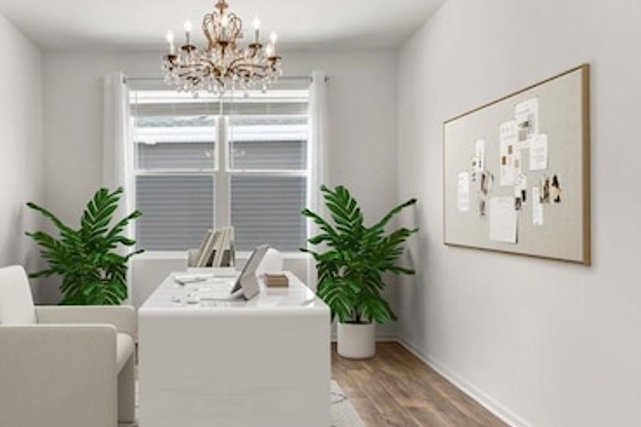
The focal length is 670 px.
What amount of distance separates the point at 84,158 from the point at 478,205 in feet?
11.5

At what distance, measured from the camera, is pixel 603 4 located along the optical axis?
2892 millimetres

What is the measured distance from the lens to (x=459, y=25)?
179 inches

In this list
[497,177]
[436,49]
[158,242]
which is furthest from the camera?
[158,242]

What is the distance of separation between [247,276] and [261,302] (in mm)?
130

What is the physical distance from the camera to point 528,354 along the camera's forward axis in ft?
11.7

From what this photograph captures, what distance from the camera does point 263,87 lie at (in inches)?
143

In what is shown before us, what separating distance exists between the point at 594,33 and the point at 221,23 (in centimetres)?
171

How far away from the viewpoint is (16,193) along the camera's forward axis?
196 inches

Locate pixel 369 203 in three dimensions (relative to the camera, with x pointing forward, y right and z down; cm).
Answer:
(617, 43, -9)

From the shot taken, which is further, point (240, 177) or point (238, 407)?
point (240, 177)

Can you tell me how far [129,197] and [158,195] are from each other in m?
0.29

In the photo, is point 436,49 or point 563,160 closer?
point 563,160

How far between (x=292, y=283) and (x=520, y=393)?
1436mm

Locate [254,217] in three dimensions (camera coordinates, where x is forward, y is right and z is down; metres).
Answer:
(6.14, -0.62, 0.04)

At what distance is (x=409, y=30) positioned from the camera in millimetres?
5551

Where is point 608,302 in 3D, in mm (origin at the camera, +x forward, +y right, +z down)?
(2887, 1161, 365)

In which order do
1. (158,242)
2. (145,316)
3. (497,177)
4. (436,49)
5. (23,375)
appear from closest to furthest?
1. (145,316)
2. (23,375)
3. (497,177)
4. (436,49)
5. (158,242)

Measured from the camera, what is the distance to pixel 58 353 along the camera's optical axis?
2.82 metres

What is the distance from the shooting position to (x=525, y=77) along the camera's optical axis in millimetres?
3593

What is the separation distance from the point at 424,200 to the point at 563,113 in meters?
2.32

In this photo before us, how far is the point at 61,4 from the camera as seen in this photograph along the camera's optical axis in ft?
14.8

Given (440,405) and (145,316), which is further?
(440,405)
